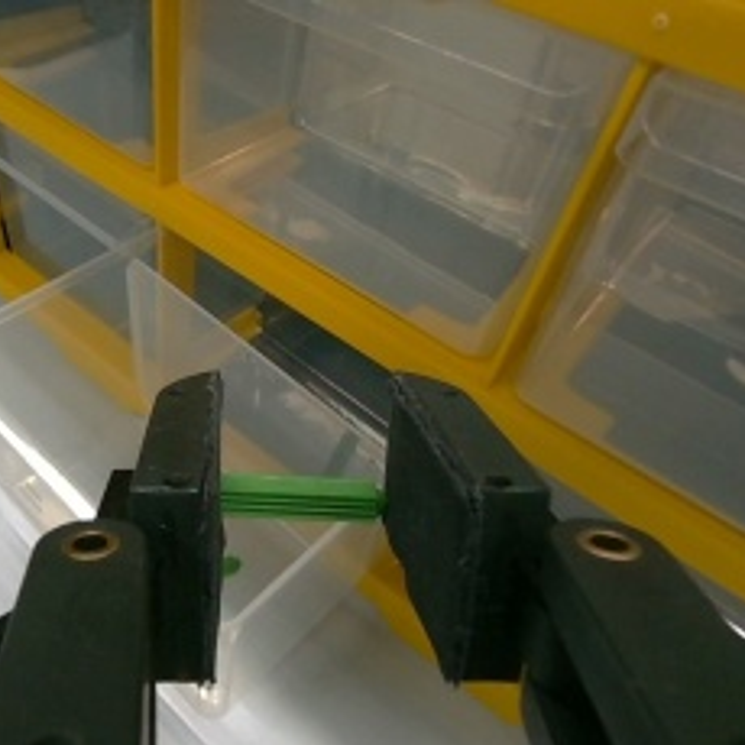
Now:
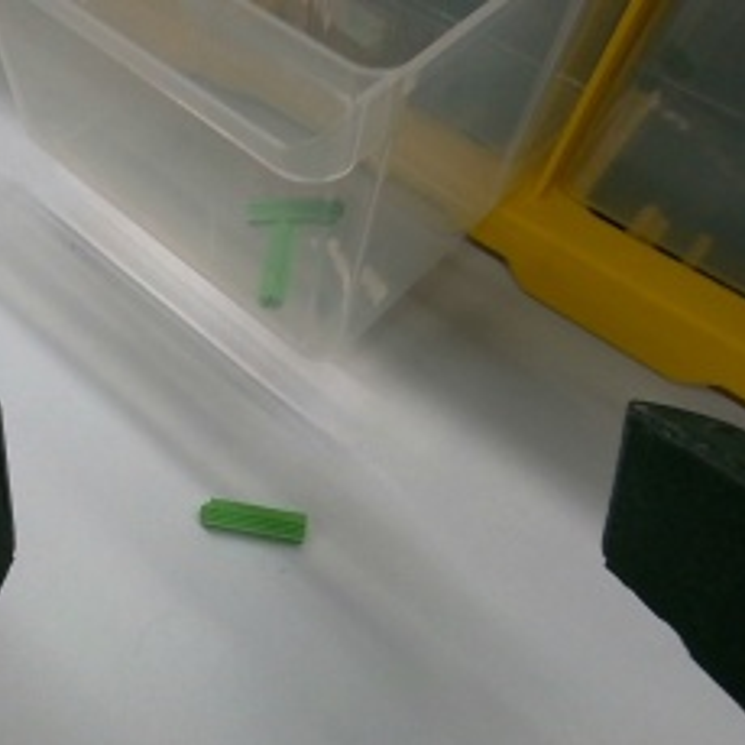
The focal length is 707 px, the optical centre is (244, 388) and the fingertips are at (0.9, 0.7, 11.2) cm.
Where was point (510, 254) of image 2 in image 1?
[381, 605]
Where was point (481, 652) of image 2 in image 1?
out of view
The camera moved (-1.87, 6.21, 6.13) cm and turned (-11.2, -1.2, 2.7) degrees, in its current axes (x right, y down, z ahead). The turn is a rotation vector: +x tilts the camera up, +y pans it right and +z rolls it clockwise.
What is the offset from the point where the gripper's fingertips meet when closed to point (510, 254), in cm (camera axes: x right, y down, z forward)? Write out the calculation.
Match in image 1: (381, 605)
Lens distortion: small
With the camera's turn undone = (381, 605) rotated by (11.2, 1.2, -2.7) degrees = (397, 455)
Shift in y = 455 − 254 = 201 px
Pixels from centre = 455 − 388 = 67 px
Depth = (focal length × move down − pixels from centre × move ahead) ÷ shift = (707 × 6.21 − 67 × 6.13) ÷ 201 = (4390.47 − 410.71) ÷ 201 = 3979.76 ÷ 201 = 19.8 cm
Right of the camera = (x − centre x) × depth ÷ focal length = (510 − 244) × 19.8 ÷ 707 = 7.4 cm
Down from the camera = (y − centre y) × depth ÷ focal length = (254 − 388) × 19.8 ÷ 707 = -3.8 cm
Offset = (right, down, depth) − fingertips = (7.4, -3.8, 19.8) − (0.9, 0.7, 11.2) = (6.5, -4.5, 8.6) cm
Between the fingers? no
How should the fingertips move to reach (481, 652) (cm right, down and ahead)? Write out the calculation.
Match in image 1: out of view, so can't triangulate
Depth ≈ 15.6 cm
Right of the camera = (x − centre x) × depth ÷ focal length = (481 − 244) × 15.6 ÷ 707 = 5.2 cm
Down from the camera = (y − centre y) × depth ÷ focal length = (652 − 388) × 15.6 ÷ 707 = 5.8 cm
Offset = (right, down, depth) − fingertips = (5.2, 5.8, 15.6) − (0.9, 0.7, 11.2) = (4.3, 5.1, 4.4) cm
Between the fingers? no
